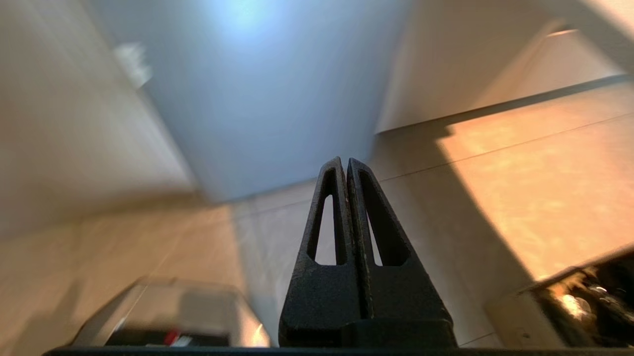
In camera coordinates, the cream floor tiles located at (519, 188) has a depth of 127.2 cm.
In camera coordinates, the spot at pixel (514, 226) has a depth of 118.5 cm.
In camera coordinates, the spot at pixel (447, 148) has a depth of 136.6 cm.
